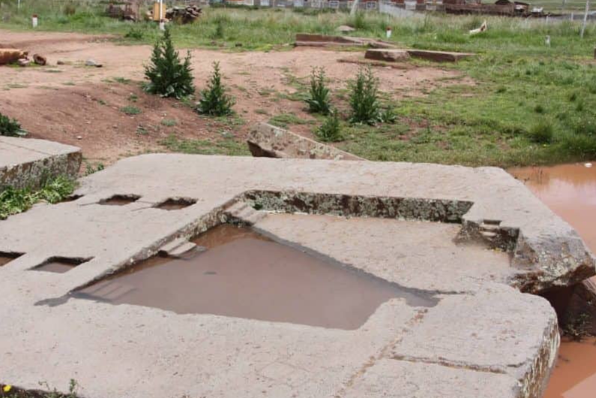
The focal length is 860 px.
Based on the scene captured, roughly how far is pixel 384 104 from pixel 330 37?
299 inches

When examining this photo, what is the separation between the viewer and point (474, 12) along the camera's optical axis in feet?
138

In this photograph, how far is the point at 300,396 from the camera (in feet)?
12.6

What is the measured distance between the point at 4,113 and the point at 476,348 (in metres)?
8.39

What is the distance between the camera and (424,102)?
14.7 m

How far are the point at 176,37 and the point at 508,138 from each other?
11598 mm

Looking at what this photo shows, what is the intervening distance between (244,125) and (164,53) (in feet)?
6.80

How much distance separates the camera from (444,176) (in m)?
7.51

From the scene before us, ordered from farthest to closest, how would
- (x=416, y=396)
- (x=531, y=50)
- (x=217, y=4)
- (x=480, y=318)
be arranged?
(x=217, y=4) > (x=531, y=50) > (x=480, y=318) > (x=416, y=396)

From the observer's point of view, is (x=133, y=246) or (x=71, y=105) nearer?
(x=133, y=246)

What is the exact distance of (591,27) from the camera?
27161 mm

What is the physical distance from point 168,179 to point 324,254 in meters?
2.24

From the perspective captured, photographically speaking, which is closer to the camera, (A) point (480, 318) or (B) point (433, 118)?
(A) point (480, 318)

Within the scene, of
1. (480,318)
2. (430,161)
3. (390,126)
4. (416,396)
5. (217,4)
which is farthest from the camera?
(217,4)

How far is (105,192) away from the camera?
7.48 meters

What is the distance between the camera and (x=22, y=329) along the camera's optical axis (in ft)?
15.3

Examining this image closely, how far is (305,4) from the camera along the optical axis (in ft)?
184

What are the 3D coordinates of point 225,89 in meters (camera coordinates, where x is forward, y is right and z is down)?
(14.45, -1.23, -1.85)

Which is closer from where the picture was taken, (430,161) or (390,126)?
(430,161)

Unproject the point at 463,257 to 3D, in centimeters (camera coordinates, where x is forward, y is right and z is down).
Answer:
(588, 113, 40)

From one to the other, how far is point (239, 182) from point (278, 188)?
1.43 feet

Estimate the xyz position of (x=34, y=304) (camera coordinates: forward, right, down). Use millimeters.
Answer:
(5032, -1560, 623)

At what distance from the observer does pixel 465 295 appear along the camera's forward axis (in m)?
5.13
